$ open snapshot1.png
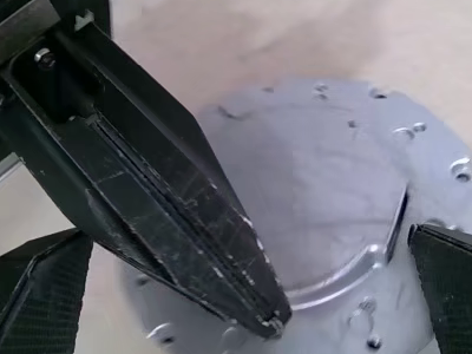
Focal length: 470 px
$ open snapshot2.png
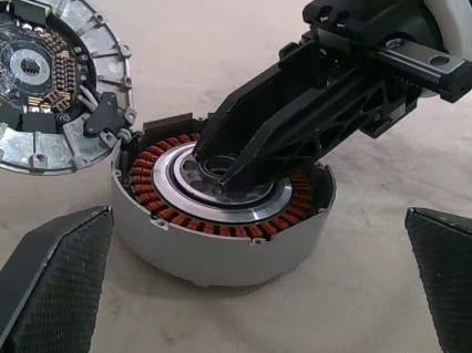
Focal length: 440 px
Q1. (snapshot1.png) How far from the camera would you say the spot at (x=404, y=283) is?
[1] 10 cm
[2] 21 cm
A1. [1] 10 cm

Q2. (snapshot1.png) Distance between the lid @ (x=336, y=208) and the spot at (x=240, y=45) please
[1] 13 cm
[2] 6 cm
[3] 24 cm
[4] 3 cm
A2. [1] 13 cm

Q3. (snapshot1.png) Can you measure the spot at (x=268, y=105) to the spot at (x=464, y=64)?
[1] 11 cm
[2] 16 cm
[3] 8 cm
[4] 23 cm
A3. [3] 8 cm

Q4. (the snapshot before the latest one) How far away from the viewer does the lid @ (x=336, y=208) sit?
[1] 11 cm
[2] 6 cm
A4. [1] 11 cm

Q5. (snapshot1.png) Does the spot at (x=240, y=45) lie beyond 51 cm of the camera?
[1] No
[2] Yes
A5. [1] No

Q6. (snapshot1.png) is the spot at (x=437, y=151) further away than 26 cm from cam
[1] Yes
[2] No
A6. [2] No

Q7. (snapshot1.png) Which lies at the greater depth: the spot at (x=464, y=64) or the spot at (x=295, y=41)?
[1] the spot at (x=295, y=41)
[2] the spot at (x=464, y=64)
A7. [1] the spot at (x=295, y=41)

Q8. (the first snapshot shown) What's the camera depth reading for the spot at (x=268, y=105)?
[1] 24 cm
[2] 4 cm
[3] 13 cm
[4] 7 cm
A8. [3] 13 cm

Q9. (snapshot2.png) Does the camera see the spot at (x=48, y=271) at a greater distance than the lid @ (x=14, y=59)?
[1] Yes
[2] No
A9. [2] No

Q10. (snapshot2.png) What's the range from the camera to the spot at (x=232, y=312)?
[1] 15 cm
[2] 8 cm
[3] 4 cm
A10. [1] 15 cm

